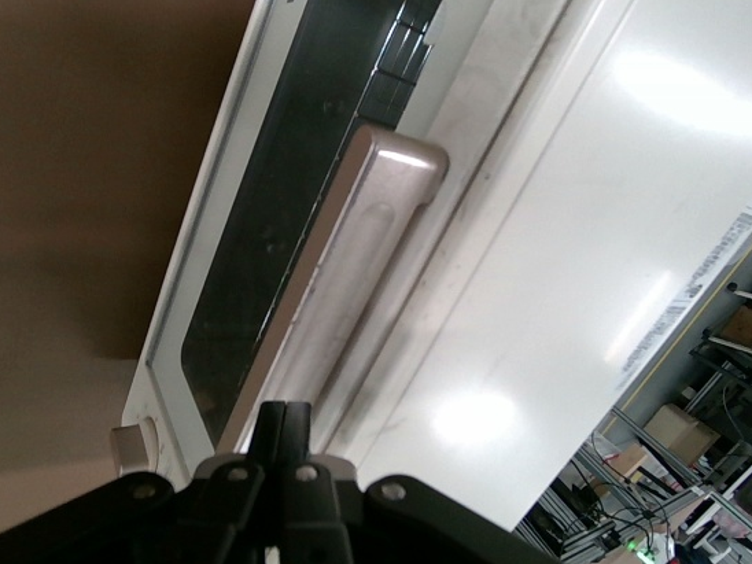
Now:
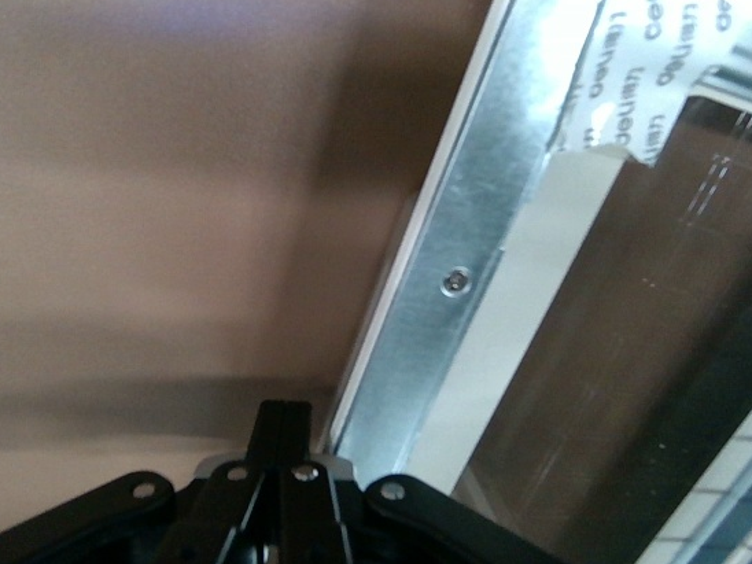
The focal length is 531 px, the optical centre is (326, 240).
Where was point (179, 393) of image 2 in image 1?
out of view
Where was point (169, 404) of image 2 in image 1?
out of view
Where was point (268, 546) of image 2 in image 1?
on the gripper
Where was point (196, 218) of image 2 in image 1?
out of view
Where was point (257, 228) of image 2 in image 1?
out of view
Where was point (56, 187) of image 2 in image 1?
out of view
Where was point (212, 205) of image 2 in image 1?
out of view
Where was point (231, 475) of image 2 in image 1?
on the gripper
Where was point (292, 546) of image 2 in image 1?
on the gripper
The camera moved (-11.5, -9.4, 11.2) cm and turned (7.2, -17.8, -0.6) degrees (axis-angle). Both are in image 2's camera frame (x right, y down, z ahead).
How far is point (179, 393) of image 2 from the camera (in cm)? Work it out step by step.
In image 1: out of view, so can't triangulate
Depth ≈ 15.1 cm
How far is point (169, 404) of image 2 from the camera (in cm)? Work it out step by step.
In image 1: out of view, so can't triangulate
Depth ≈ 15.2 cm
